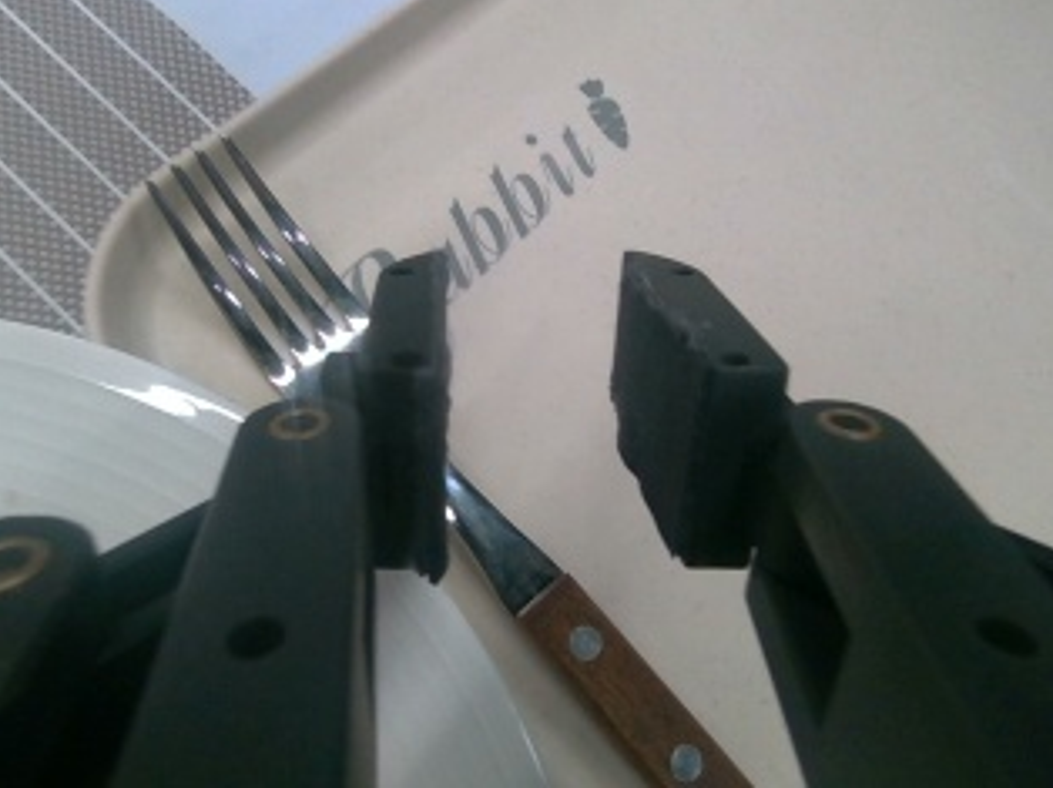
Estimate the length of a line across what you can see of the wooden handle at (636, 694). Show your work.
Actual size: about 1.1 cm
Opposite edges: (608, 719), (656, 678)
Size in pixels = sqrt((656 - 608)^2 + (719 - 678)^2) = 63 px
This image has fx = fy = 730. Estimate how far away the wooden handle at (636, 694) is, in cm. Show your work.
Distance = focal length * actual size / size in pixels = 730 * 1.1 / 63 = 12.7 cm
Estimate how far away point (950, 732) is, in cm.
4.9
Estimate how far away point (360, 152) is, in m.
0.17
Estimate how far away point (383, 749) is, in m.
0.11
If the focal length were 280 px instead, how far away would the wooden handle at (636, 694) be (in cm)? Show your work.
Distance = focal length * actual size / size in pixels = 280 * 1.1 / 63 = 4.9 cm
